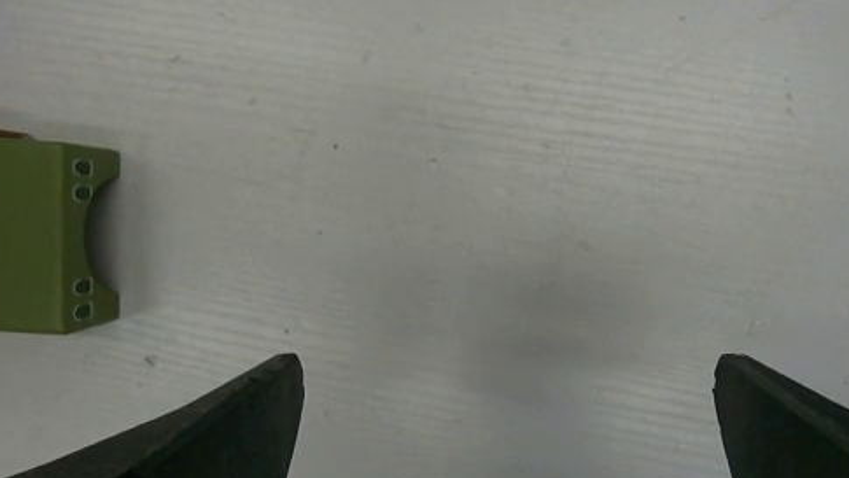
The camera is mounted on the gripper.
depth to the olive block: 21 centimetres.
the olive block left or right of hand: Left.
